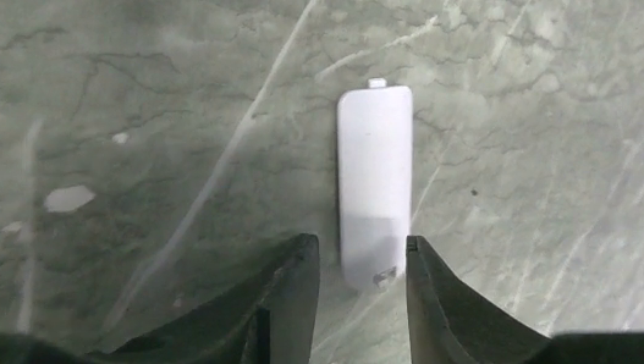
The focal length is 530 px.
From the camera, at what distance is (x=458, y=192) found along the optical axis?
193mm

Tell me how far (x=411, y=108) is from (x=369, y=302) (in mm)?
68

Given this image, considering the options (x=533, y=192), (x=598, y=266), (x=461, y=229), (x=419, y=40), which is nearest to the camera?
(x=419, y=40)

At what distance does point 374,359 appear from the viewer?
0.634 feet

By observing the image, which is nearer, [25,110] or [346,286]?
[25,110]

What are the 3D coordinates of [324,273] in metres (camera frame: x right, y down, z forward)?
(0.001, 0.028, 0.163)

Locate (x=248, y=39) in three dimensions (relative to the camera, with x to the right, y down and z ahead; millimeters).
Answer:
(-16, -33, 123)

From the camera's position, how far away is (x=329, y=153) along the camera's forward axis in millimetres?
148

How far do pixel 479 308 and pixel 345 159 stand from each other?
2.79 inches

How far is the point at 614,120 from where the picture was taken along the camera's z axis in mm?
258

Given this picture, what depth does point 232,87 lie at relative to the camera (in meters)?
0.125

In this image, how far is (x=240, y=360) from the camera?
0.073 meters

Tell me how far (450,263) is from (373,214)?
0.060 metres

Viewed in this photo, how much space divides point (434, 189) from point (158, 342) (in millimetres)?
124

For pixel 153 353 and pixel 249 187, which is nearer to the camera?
pixel 153 353

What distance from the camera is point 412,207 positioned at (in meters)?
0.179

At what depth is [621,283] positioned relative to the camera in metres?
0.347

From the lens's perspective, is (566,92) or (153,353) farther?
(566,92)

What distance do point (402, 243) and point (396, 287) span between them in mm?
23

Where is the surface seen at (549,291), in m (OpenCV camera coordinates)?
(0.122, 0.059, 0.273)

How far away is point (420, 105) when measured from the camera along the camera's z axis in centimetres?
16.5

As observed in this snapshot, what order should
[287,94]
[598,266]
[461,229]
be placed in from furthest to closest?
[598,266] → [461,229] → [287,94]
